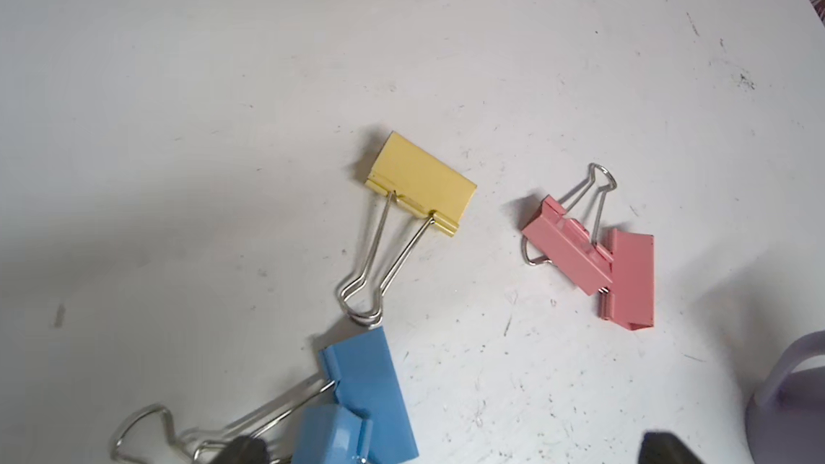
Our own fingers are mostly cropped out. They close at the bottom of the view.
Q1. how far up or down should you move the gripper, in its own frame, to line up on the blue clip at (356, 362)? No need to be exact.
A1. Down: 7 centimetres

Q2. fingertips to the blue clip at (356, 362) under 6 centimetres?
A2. No

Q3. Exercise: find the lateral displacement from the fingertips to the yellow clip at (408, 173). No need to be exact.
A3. Left: 2 centimetres

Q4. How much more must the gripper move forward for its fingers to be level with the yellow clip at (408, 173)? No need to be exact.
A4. Around 15 centimetres

